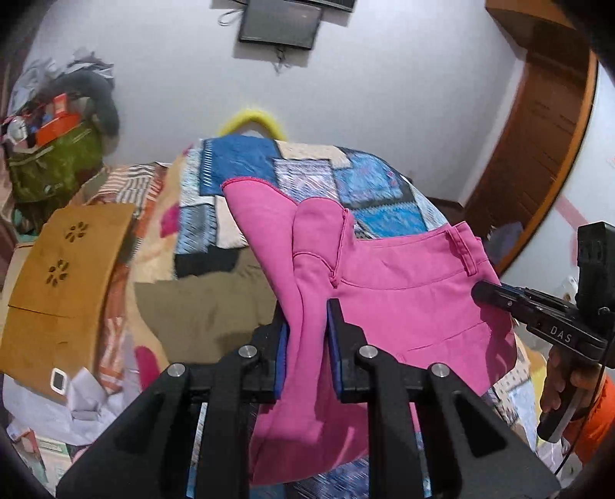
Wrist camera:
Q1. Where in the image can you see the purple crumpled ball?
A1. can't see any purple crumpled ball

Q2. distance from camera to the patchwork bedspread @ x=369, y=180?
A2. approx. 66.7 cm

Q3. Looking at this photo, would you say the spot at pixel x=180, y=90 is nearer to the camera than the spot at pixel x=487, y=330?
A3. no

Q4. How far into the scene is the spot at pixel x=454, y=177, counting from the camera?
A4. approx. 192.1 cm

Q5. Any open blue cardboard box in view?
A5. no

